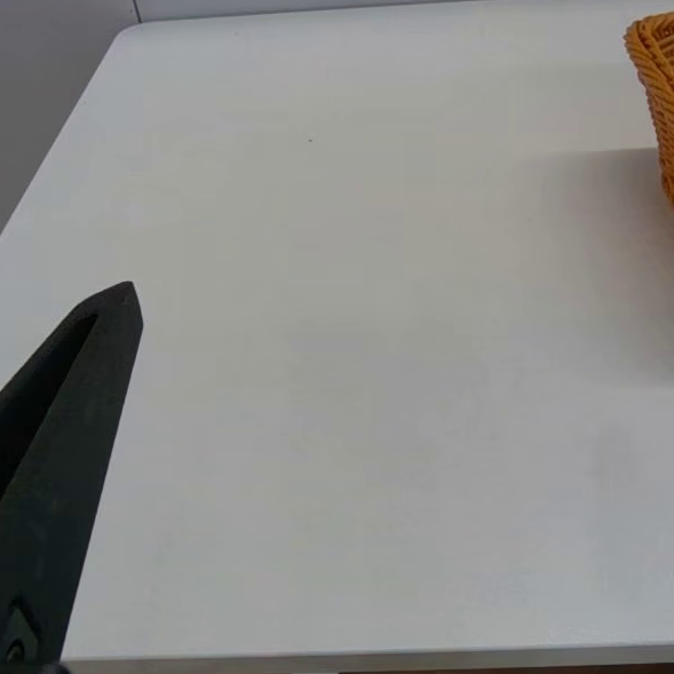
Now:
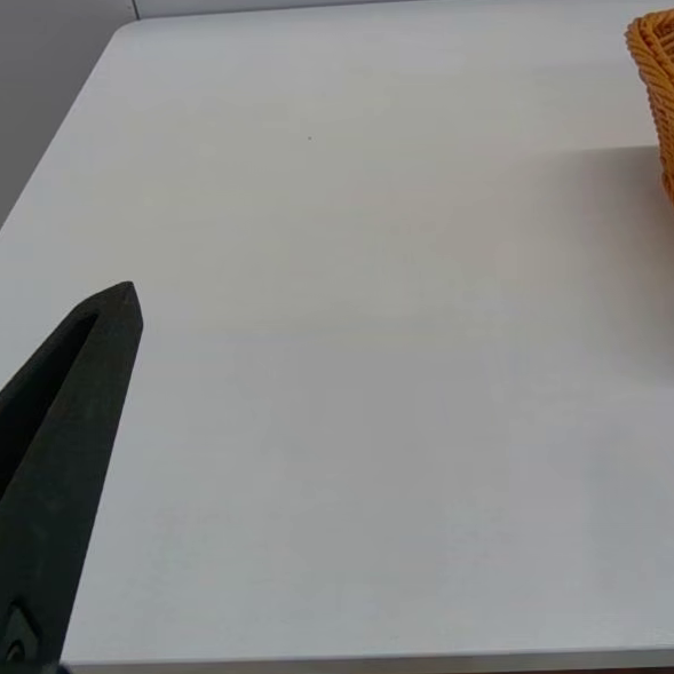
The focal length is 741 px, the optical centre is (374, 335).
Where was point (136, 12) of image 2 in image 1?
[138, 15]
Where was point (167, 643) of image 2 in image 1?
[168, 640]
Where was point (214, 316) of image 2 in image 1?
[215, 316]
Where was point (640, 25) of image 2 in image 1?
[638, 28]
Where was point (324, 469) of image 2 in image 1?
[324, 468]
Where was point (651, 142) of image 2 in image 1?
[650, 144]
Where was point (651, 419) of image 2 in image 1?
[649, 418]
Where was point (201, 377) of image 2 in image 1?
[202, 376]
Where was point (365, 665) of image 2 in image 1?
[366, 660]
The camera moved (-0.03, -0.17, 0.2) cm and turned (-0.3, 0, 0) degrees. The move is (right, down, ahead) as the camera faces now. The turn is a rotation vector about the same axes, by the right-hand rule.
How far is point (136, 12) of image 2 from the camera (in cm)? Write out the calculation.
Match in image 1: (138, 15)
Lens distortion: small
With the camera's turn undone = (138, 15) rotated by (0.3, 0, 0) degrees = (137, 10)
Disparity in y = 10 − 12 = -2 px, too small to triangulate
Depth by eye ≈ 68.4 cm
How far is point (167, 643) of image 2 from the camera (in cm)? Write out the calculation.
Match in image 1: (168, 640)
Lens distortion: small
With the camera's turn undone = (168, 640) rotated by (0.3, 0, 0) degrees = (168, 635)
Disparity in y = 635 − 643 = -8 px, too small to triangulate
Depth by eye ≈ 27.6 cm
